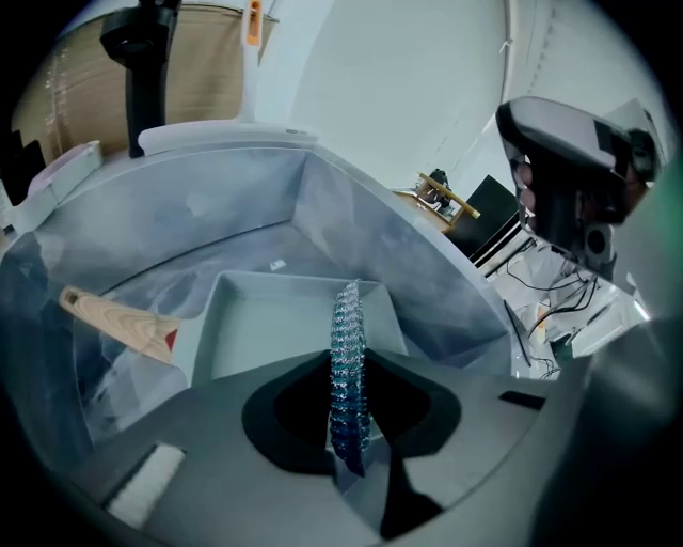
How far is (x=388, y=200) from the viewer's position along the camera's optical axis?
17.4 centimetres

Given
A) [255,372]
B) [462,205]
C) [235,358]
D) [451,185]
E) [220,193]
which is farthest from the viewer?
[451,185]

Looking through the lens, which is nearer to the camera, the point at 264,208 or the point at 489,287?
the point at 489,287

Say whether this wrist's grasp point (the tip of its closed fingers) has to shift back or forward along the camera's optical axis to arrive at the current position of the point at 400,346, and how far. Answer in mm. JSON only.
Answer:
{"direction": "forward", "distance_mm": 53}

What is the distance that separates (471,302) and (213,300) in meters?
0.261

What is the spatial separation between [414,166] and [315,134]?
5.037 feet

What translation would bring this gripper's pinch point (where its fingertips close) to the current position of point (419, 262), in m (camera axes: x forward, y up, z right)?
(0.055, 0.064, 0.074)

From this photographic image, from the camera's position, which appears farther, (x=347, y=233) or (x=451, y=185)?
(x=451, y=185)

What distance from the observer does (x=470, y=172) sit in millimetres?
2433

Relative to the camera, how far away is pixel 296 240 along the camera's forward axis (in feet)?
0.884

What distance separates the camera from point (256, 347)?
0.488 feet

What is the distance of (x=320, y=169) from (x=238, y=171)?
4.29 inches

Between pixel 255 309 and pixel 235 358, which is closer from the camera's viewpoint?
pixel 235 358

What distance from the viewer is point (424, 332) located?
195 millimetres

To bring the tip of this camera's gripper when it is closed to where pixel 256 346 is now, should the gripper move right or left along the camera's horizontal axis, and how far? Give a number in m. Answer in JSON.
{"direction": "left", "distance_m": 0.100}

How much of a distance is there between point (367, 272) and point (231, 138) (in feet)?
0.822

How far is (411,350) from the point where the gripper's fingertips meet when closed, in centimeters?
14.0

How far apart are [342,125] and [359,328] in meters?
0.839

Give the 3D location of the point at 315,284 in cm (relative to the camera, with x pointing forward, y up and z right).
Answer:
(19.2, -1.5, -3.5)

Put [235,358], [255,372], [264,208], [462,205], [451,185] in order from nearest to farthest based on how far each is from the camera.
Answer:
[255,372], [235,358], [264,208], [462,205], [451,185]

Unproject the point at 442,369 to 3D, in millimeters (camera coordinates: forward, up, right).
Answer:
(64, -47, 48)

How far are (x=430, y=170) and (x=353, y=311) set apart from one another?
2300 mm

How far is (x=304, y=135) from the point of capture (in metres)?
0.200

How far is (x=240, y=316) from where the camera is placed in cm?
16.1

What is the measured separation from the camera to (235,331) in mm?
149

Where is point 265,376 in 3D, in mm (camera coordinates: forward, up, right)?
(61, -47, -35)

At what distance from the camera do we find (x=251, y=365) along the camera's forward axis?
0.136m
